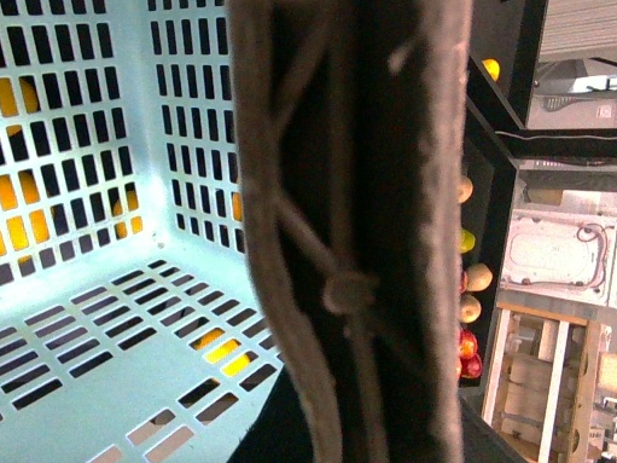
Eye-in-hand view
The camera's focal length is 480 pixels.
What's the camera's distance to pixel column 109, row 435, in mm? 234 mm
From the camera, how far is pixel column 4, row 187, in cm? 28.2 cm
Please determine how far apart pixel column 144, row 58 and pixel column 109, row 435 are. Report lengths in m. 0.230 m
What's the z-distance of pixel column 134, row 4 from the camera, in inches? 11.7 in
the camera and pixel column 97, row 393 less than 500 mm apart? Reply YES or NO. YES
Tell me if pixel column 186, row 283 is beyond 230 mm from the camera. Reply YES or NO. YES
